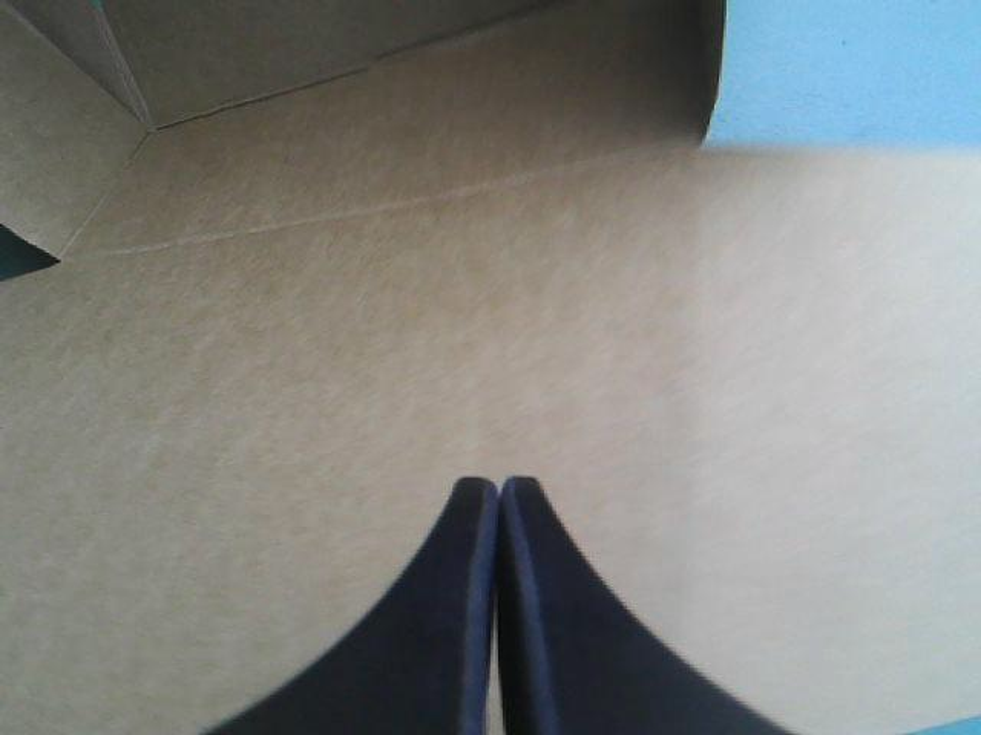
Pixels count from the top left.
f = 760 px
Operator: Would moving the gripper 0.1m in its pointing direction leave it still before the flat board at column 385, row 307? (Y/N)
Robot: Y
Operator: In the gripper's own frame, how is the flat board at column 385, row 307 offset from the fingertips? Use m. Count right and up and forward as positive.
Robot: -0.047, -0.034, 0.211
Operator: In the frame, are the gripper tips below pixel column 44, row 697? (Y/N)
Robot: N
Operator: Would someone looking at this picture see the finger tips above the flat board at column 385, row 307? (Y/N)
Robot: N
